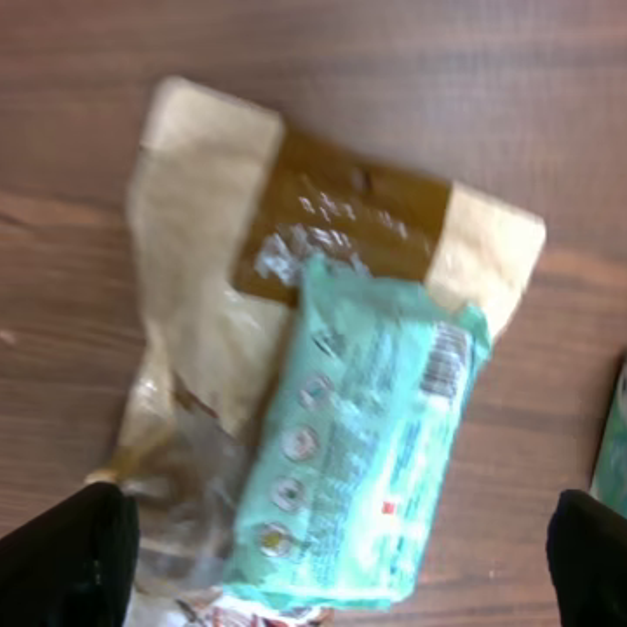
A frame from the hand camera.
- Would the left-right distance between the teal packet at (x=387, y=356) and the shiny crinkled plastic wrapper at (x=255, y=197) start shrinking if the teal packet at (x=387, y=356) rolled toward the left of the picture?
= yes
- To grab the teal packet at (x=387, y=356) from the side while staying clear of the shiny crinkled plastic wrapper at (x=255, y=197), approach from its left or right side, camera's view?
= right
